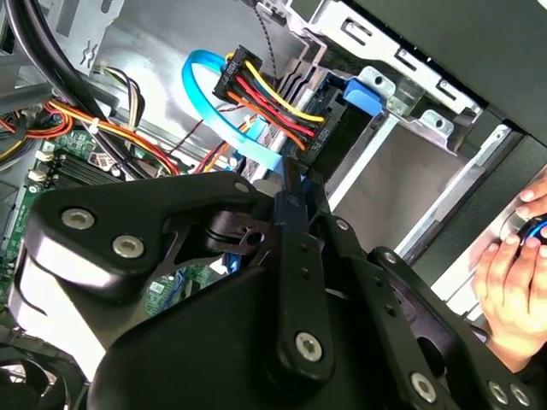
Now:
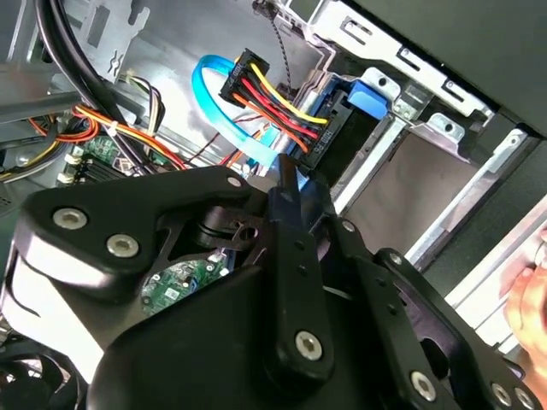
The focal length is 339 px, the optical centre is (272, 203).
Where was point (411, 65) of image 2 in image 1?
[408, 65]
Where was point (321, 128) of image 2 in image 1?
[318, 126]
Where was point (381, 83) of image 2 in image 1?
[377, 81]
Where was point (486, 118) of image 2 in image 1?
[475, 114]
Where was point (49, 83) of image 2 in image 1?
[16, 76]
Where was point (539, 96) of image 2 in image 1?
[524, 95]
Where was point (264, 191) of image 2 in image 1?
[270, 196]
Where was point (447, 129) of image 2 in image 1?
[438, 125]
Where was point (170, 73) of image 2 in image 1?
[145, 62]
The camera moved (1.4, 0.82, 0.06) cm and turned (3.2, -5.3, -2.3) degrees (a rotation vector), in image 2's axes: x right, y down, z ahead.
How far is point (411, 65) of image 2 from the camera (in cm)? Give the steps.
Match in image 1: (408, 65)
Lens distortion: small
With the camera's turn undone = (408, 65) rotated by (-3.2, 5.3, 2.3) degrees = (448, 87)
Parallax in x = 448 - 411 = 37 px
Pixels from centre = 448 - 272 = 176 px
Depth = (focal length * move right - pixels from centre * move ahead) / parallax = (339 * 1.4 - 176 * 0.06) / 37 = (474.6 - 10.56) / 37 = 464.04 / 37 = 12.5 cm
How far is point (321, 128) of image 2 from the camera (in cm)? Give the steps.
Match in image 1: (318, 126)
Lens distortion: small
With the camera's turn undone = (318, 126) rotated by (-3.2, 5.3, 2.3) degrees = (352, 147)
Parallax in x = 352 - 321 = 31 px
Pixels from centre = 352 - 272 = 80 px
Depth = (focal length * move right - pixels from centre * move ahead) / parallax = (339 * 1.4 - 80 * 0.06) / 31 = (474.6 - 4.8) / 31 = 469.8 / 31 = 15.2 cm
